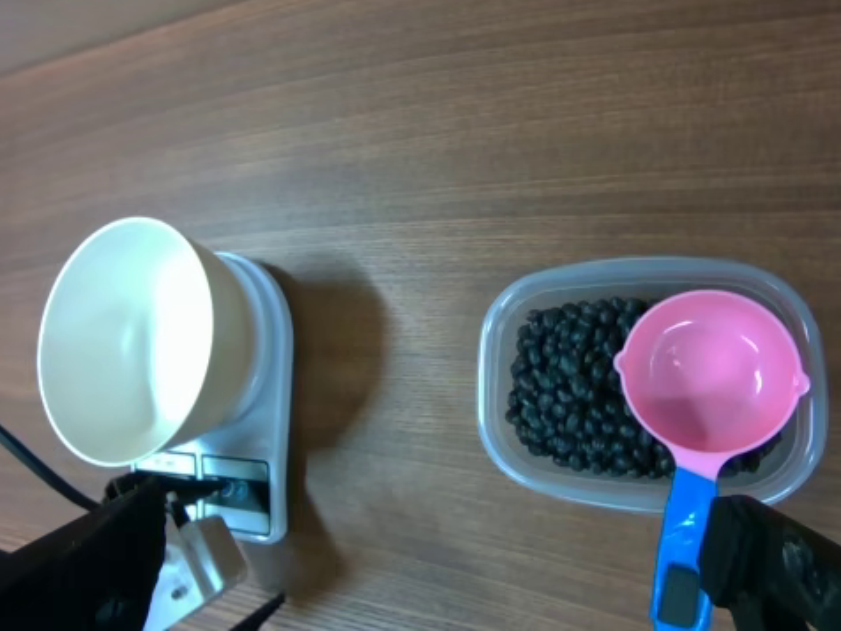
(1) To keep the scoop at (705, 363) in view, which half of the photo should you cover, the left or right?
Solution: left
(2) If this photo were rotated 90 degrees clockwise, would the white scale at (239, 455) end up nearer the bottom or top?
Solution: top
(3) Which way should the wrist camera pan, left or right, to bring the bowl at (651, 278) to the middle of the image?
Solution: right
